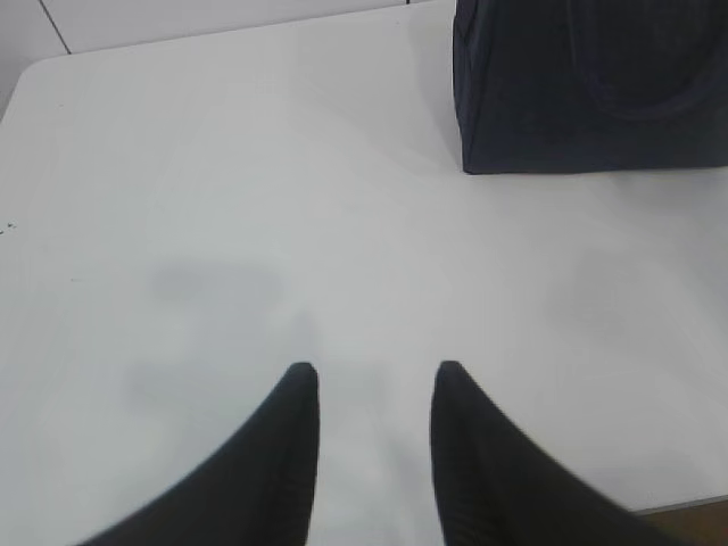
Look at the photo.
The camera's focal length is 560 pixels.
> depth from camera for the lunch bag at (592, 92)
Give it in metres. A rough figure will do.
0.31
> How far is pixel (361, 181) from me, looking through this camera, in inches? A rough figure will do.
16
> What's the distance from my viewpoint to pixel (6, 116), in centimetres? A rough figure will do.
48
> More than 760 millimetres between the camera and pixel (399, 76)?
nope
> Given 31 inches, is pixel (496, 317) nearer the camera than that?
yep
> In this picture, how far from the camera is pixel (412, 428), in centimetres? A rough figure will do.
29
